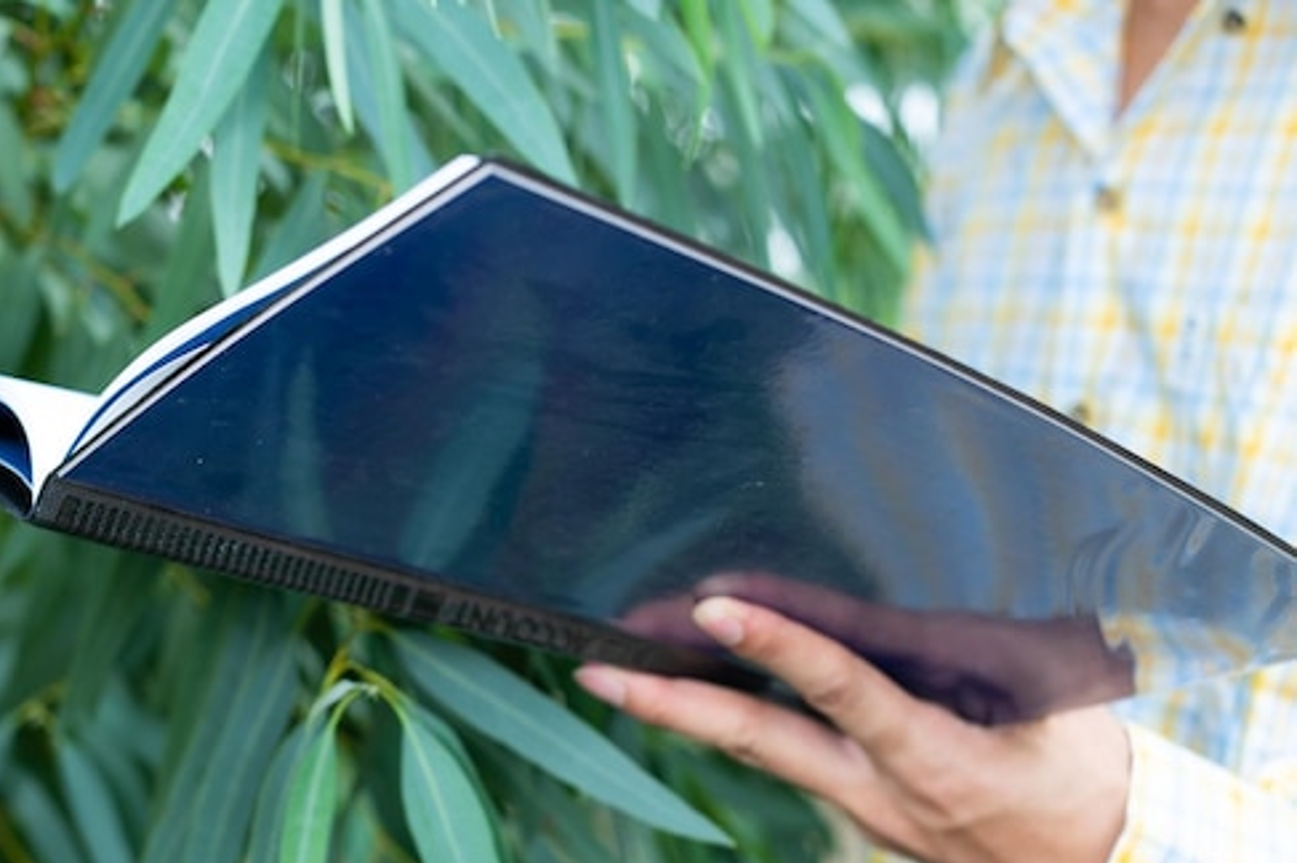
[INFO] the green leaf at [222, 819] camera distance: 1168mm
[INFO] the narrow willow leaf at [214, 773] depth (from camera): 1170mm
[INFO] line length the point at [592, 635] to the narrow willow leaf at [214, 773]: 150mm
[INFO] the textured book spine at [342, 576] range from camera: 1035mm
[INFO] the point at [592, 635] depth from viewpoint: 1095mm
